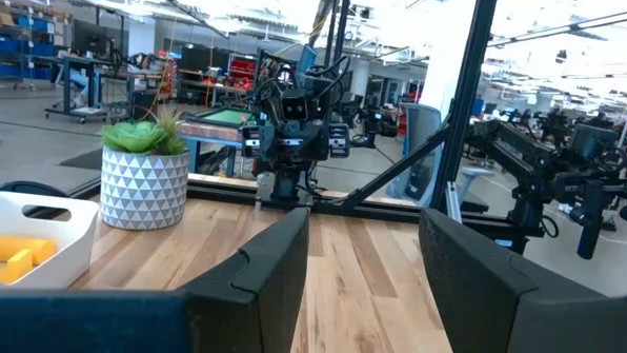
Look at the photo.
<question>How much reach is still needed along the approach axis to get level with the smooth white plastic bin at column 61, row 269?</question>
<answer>214 millimeters</answer>
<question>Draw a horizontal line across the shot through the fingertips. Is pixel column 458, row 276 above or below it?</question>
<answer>Below</answer>
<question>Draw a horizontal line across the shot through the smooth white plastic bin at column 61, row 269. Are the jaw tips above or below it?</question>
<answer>Above</answer>
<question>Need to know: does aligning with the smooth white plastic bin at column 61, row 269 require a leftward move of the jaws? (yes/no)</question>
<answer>Yes</answer>
